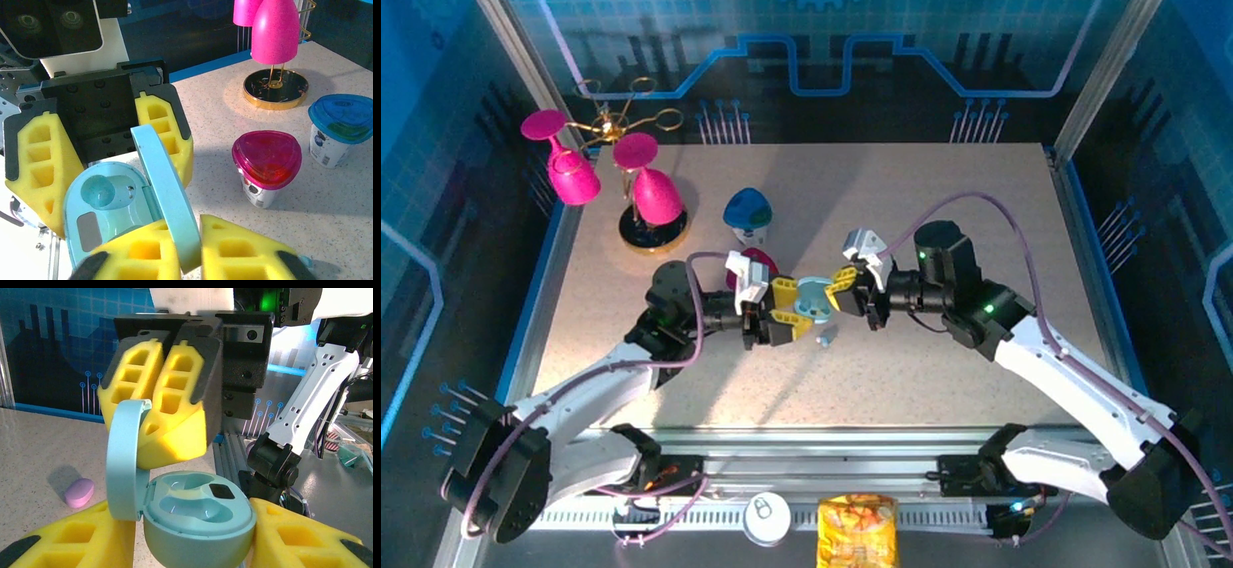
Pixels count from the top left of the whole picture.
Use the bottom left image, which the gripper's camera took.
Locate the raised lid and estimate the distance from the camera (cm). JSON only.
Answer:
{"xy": [123, 459], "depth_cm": 6.5}

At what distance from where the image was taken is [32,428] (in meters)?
0.620

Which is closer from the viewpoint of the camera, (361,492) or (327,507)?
(327,507)

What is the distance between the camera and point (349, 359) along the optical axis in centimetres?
37.9

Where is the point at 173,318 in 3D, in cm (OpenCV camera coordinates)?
(-0.8, -6.4, 13.4)

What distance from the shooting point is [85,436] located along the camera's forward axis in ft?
2.050

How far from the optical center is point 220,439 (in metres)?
0.763

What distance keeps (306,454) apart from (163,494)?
761 millimetres

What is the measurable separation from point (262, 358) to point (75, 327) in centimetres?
67.2

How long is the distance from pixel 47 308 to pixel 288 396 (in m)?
0.743

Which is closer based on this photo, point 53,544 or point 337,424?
point 53,544

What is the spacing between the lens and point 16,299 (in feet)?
2.048

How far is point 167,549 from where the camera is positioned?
0.239 feet

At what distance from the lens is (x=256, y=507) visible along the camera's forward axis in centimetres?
8.5

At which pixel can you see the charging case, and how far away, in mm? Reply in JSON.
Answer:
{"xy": [200, 524], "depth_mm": 72}

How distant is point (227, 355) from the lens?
0.146m

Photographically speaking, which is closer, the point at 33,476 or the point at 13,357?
the point at 33,476

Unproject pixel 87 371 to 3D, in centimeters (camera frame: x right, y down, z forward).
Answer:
(-30.5, -17.4, 70.7)

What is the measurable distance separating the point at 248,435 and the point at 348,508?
34.2 centimetres
